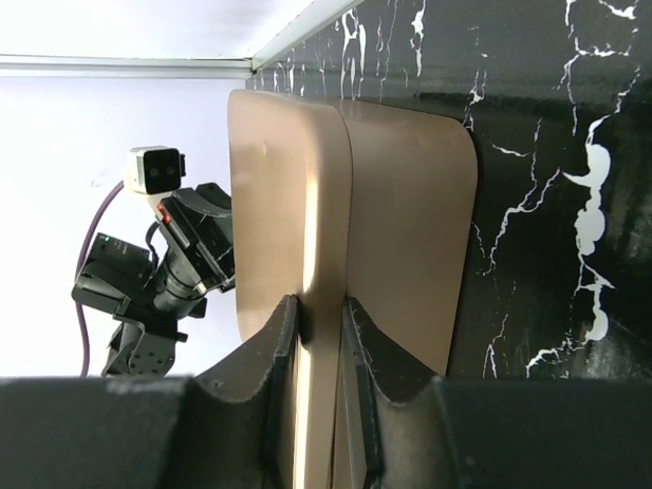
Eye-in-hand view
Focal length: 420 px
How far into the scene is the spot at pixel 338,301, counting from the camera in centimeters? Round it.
13 cm
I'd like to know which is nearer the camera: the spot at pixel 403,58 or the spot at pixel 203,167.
the spot at pixel 403,58
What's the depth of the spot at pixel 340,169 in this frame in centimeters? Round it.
12 cm
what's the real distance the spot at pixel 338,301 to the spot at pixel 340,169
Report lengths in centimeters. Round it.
4 cm
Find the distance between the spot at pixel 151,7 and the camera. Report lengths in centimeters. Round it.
40 cm
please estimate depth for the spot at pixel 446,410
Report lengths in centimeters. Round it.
3 cm
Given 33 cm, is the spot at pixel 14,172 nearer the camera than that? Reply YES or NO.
NO
